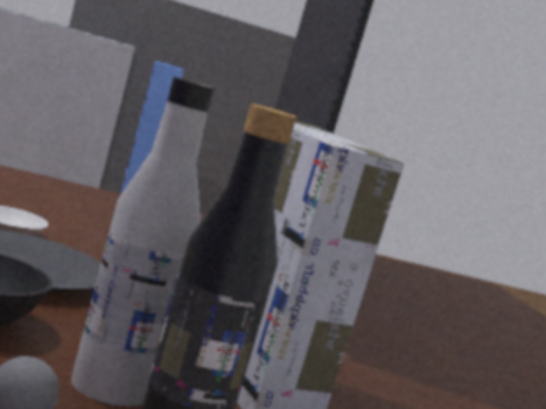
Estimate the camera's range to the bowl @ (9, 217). 40.3 inches
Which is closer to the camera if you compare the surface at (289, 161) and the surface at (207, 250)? the surface at (207, 250)
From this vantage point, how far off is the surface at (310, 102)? 40.6 inches
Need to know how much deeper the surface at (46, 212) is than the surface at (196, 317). 23.2 inches
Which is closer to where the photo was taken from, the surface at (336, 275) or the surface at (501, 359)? the surface at (336, 275)
